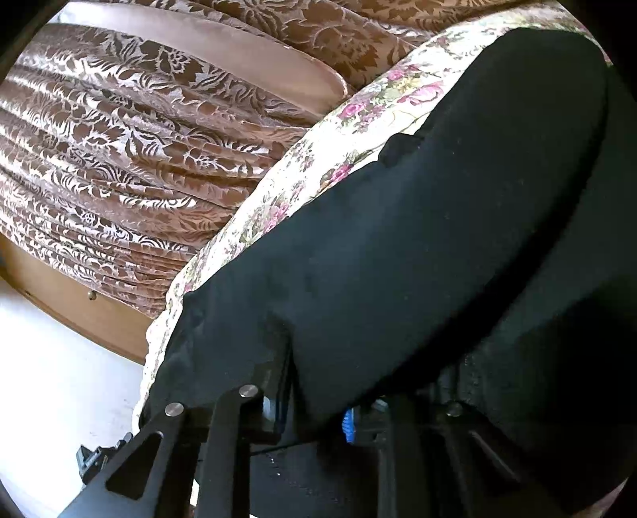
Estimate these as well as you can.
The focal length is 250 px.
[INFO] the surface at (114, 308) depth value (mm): 992
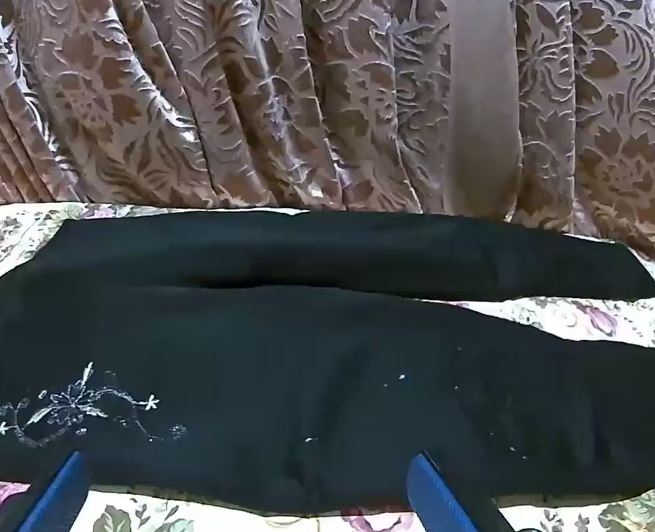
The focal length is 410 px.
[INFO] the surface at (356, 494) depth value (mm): 199
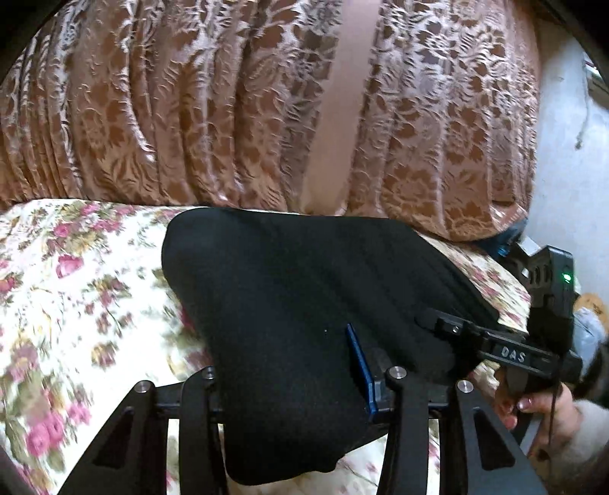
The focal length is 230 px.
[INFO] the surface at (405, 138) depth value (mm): 535
